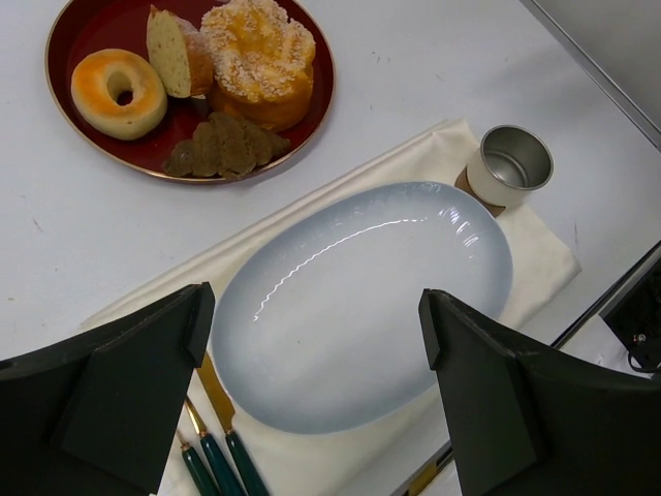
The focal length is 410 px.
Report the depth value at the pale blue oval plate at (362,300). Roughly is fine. approx. 0.40 m
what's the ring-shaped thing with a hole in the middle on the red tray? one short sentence It looks like a bagel.
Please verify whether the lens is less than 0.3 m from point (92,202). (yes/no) no
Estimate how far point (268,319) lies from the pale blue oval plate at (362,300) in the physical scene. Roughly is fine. approx. 0.09 m
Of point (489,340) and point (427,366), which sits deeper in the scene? point (427,366)
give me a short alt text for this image Gripper above a table set with bread and dishes
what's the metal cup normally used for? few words holding drinks
